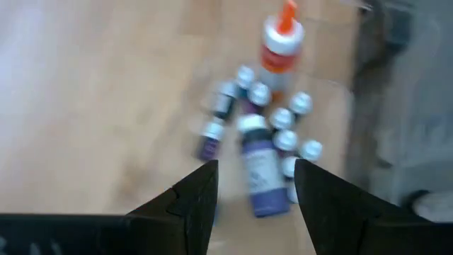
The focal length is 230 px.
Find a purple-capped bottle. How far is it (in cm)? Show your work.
Pixel: (260, 156)
Opposite edges: (252, 114), (272, 215)
Span in pixels = sqrt((272 - 252)**2 + (215 - 114)**2) = 103 px
Real span ~ 9.2 cm
Distance = focal length * real span / span in pixels = 230 * 9.2 / 103 = 20.5 cm
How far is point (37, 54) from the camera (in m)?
0.292
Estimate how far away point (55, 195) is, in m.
0.234
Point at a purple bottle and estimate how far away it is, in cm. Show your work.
Pixel: (258, 95)
Opposite edges: (250, 113), (264, 85)
Span in pixels = sqrt((264 - 250)**2 + (113 - 85)**2) = 31 px
Real span ~ 3.1 cm
Distance = focal length * real span / span in pixels = 230 * 3.1 / 31 = 23.0 cm
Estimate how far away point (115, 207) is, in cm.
22.9
